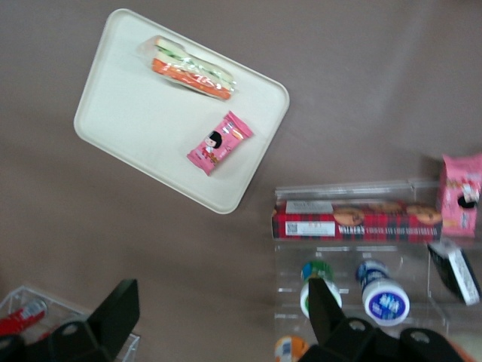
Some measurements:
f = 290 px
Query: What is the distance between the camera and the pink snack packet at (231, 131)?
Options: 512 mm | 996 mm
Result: 512 mm
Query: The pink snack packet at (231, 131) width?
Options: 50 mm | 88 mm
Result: 50 mm
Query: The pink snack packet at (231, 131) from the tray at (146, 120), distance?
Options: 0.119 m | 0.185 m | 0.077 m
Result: 0.185 m
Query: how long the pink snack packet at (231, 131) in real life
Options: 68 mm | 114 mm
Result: 114 mm
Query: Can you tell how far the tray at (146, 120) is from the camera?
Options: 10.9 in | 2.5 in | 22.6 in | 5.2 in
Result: 22.6 in
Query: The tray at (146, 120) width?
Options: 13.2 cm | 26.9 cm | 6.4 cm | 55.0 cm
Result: 26.9 cm
